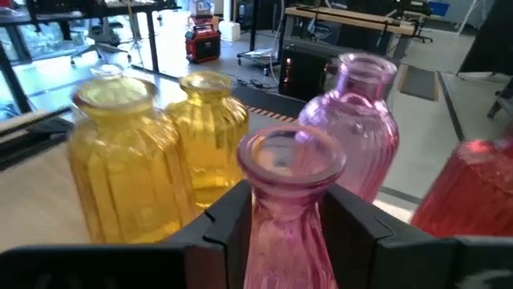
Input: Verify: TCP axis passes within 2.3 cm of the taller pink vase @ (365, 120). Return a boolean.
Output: false
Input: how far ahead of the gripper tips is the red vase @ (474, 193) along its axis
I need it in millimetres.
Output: 23 mm
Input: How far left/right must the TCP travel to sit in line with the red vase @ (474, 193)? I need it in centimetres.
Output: 10.2 cm to the right
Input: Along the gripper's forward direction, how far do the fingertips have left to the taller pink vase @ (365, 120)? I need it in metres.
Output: 0.037 m
